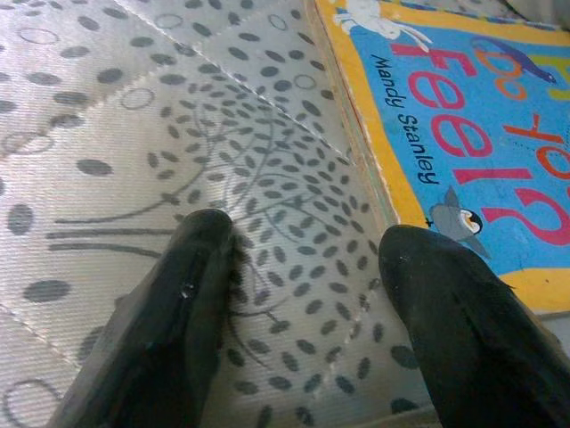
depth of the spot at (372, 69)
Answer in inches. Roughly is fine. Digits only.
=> 6
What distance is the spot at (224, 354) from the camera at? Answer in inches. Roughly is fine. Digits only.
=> 3
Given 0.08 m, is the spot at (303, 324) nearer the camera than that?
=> No
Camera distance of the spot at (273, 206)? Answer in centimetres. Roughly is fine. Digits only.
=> 11
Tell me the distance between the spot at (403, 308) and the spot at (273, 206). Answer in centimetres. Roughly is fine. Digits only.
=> 5
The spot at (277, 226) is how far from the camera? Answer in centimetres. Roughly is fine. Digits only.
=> 11
